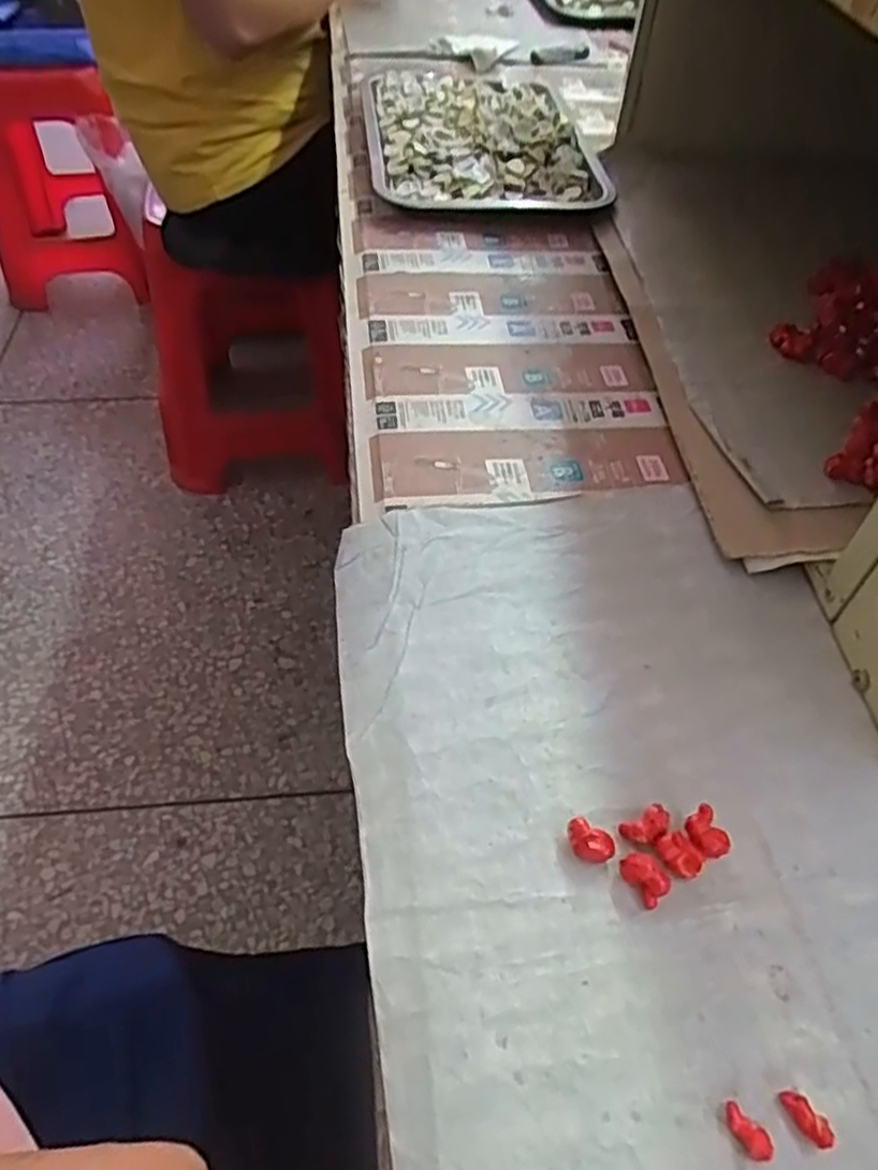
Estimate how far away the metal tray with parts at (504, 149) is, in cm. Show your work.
Edge pixels: (369, 168), (605, 171)
Actual size ≈ 22.7 cm
Size in the image = sqrt((605 - 369)^2 + (171 - 168)^2) = 236 px
Focal length ≈ 780 px
Distance = focal length * actual size / size in the image = 780 * 22.7 / 236 = 75.0 cm
